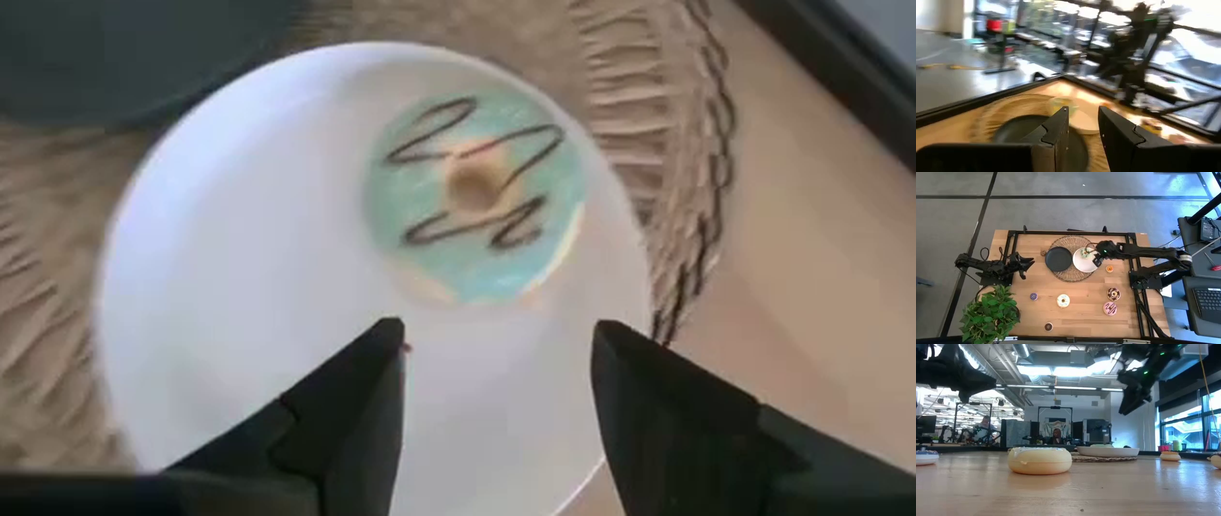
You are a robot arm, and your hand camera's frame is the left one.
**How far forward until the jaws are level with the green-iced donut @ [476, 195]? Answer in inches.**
The green-iced donut @ [476, 195] lies ahead of the gripper tips, along the gripper axis, by 5.0 inches.

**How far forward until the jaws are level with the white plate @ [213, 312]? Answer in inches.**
The white plate @ [213, 312] lies ahead of the gripper tips, along the gripper axis, by 4.6 inches.

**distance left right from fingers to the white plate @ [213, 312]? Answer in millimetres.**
Measured sideways from the fingers, the position of the white plate @ [213, 312] is 98 millimetres to the left.

